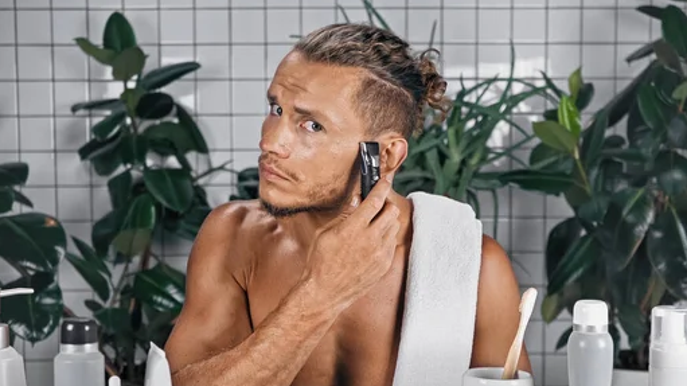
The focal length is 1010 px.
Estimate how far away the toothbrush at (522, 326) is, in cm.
106.4
